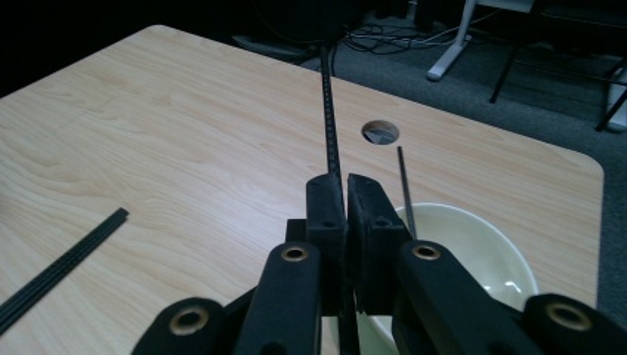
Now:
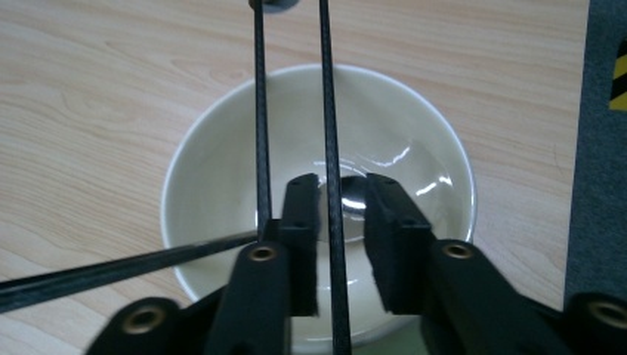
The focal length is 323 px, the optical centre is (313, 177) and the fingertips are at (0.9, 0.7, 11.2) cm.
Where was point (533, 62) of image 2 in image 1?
[564, 212]
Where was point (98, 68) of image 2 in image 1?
[256, 162]
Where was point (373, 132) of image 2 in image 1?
[466, 246]
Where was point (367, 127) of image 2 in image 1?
[462, 243]
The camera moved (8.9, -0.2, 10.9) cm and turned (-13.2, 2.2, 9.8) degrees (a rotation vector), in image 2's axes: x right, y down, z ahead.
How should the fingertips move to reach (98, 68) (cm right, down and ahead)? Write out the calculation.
Match in image 1: (256, 162)
Lens distortion: small
With the camera's turn undone = (256, 162) rotated by (13.2, -2.2, -9.8) degrees = (233, 97)
Shift in x = 233 - 98 = 135 px
Pixels from centre = 233 - 313 = -80 px
Depth = (focal length * move right - pixels from centre * move ahead) / shift = (323 * 8.9 - (-80) * 10.9) / 135 = (2874.7 - (-872)) / 135 = 3746.7 / 135 = 27.8 cm
Right of the camera ≈ -18.7 cm
Down from the camera ≈ -9.4 cm
From the fingertips = (right, down, depth) - fingertips = (-18.7, -9.4, 27.8) - (0.9, 0.7, 11.2) = (-19.6, -10.1, 16.6) cm
Would closing now pinch that exact spot? no
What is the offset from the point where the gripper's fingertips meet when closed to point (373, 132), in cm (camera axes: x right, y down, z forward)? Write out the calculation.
Match in image 1: (466, 246)
Lens distortion: small
With the camera's turn undone = (466, 246) rotated by (13.2, -2.2, -9.8) degrees = (452, 145)
Shift in x = 452 - 373 = 79 px
Pixels from centre = 452 - 313 = 139 px
Depth = (focal length * move right - pixels from centre * move ahead) / shift = (323 * 8.9 - 139 * 10.9) / 79 = (2874.7 - 1515.1) / 79 = 1359.6 / 79 = 17.2 cm
Right of the camera = (x - centre x) * depth / focal length = (373 - 313) * 17.2 / 323 = 3.2 cm
Down from the camera = (y - centre y) * depth / focal length = (132 - 177) * 17.2 / 323 = -2.4 cm
From the fingertips = (right, down, depth) - fingertips = (3.2, -2.4, 17.2) - (0.9, 0.7, 11.2) = (2.3, -3.1, 6.0) cm
Would closing now pinch that exact spot? no
